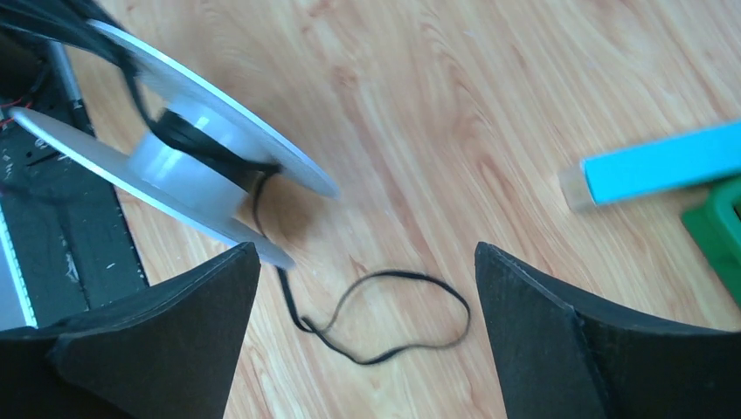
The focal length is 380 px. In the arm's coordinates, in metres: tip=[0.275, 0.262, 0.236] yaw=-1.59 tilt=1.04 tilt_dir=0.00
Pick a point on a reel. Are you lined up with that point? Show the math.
Reel: at (161, 174)
Where the gripper would land, going straight down: (372, 262)
Offset right in the image ≈ -0.124 m
Offset up in the image ≈ 0.053 m
Image right, in the arm's axes = (cos(yaw), sin(yaw)) = (cos(-1.59), sin(-1.59)) = (-0.019, -1.000)
Image up, in the arm's axes = (-sin(yaw), cos(yaw)) = (1.000, -0.019)
Move = offset right × image right + offset up × image up = -0.124 × (-0.019, -1.000) + 0.053 × (1.000, -0.019) = (0.055, 0.123) m
Target = tip + move = (0.275, 0.262) + (0.055, 0.123) = (0.330, 0.385) m
Length of the move = √(0.055² + 0.123²) = 0.135 m
Lined up (within 0.02 m)? 0.135 ≥ 0.02, so no
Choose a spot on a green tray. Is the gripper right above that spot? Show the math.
Green tray: at (711, 220)
Where the gripper would land, going straight down: (372, 262)
Offset right in the image ≈ 0.276 m
Offset up in the image ≈ 0.030 m
Image right, in the arm's axes = (cos(yaw), sin(yaw)) = (cos(-1.59), sin(-1.59)) = (-0.019, -1.000)
Image up, in the arm's axes = (-sin(yaw), cos(yaw)) = (1.000, -0.019)
Move = offset right × image right + offset up × image up = 0.276 × (-0.019, -1.000) + 0.030 × (1.000, -0.019) = (0.025, -0.277) m
Target = tip + move = (0.275, 0.262) + (0.025, -0.277) = (0.300, -0.015) m
Length of the move = √(0.025² + (-0.277)²) = 0.278 m
Lined up (within 0.02 m)? 0.278 ≥ 0.02, so no
